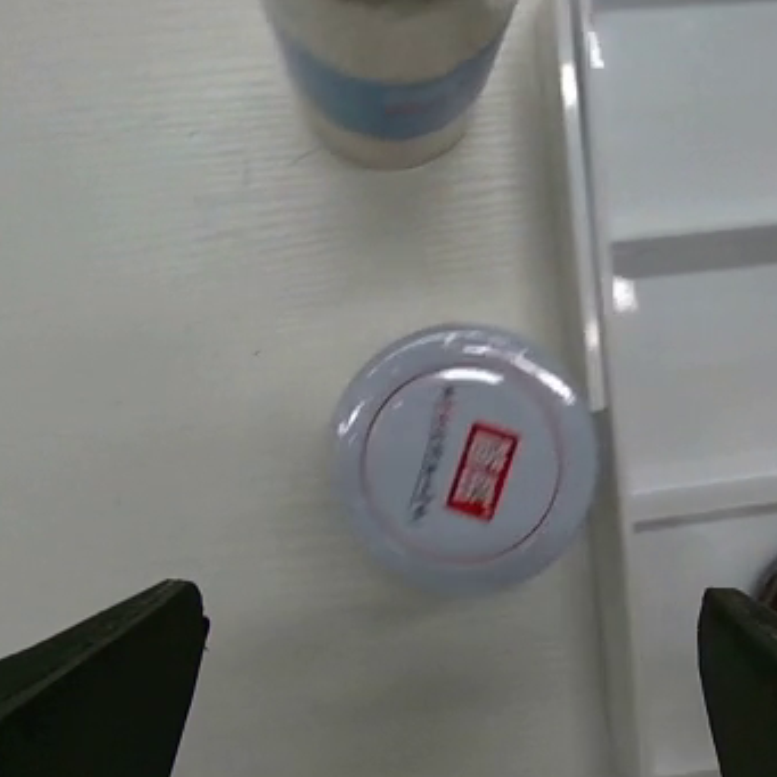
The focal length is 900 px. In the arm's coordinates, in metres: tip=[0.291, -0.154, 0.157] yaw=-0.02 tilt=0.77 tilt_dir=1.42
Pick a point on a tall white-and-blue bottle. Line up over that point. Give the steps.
Tall white-and-blue bottle: pixel (393, 42)
Where the gripper would land: (425, 552)
Offset right in the picture ≈ -0.007 m
Offset up in the picture ≈ 0.101 m
Picture right, in the arm's axes = (cos(yaw), sin(yaw)) = (cos(-0.02), sin(-0.02)) = (1.000, -0.020)
Picture up, in the arm's axes = (-sin(yaw), cos(yaw)) = (0.020, 1.000)
Move = offset right * picture right + offset up * picture up = -0.007 * (1.000, -0.020) + 0.101 * (0.020, 1.000) = (-0.005, 0.101) m
Goal = tip + move = (0.291, -0.154) + (-0.005, 0.101) = (0.286, -0.053) m
Distance to move = sqrt((-0.005)^2 + 0.101^2) = 0.101 m
Lined up before the move (within 0.02 m)? 0.101 >= 0.02, so no
